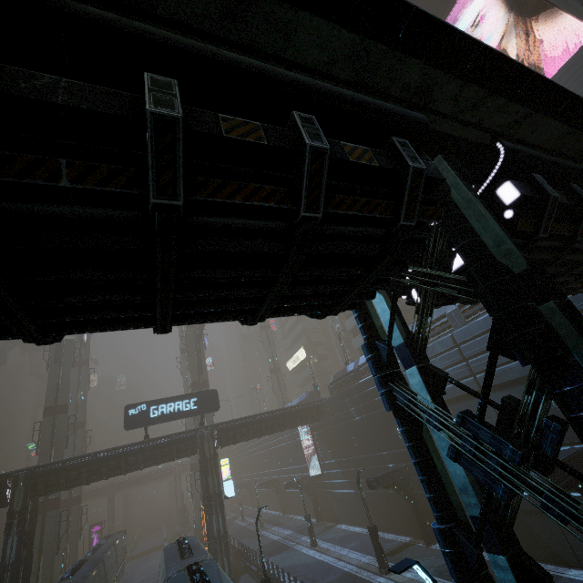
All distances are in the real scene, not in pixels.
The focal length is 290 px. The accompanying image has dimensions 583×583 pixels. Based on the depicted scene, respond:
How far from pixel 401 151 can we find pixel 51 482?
31.6 m

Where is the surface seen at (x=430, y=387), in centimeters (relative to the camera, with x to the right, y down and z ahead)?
(269, 186, 565)

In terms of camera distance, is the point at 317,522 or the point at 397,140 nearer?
the point at 397,140

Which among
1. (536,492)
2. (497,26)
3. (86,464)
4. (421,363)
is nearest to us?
(536,492)

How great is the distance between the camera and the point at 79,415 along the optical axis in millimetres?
41375

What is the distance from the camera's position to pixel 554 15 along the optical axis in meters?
36.5

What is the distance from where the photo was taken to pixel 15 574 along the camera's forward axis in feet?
64.1

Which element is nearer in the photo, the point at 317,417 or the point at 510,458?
the point at 510,458

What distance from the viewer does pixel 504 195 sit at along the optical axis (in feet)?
15.7

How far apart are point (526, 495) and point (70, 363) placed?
145ft

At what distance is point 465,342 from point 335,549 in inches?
829

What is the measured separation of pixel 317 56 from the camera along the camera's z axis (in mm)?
3395

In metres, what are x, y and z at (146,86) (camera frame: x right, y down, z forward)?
(-1.12, -1.58, 2.25)

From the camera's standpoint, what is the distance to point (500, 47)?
38562 millimetres

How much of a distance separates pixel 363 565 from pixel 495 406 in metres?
23.3

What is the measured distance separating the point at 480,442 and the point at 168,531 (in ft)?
294

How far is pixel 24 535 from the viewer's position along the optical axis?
835 inches

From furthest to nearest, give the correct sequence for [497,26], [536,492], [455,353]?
[497,26] > [455,353] > [536,492]

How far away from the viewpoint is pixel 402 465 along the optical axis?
22.5 meters

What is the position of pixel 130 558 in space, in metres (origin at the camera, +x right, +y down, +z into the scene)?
(-28.53, 47.44, 51.72)

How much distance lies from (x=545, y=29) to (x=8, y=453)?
420ft

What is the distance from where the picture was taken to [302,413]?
32344 millimetres

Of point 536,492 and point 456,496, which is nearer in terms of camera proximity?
point 536,492
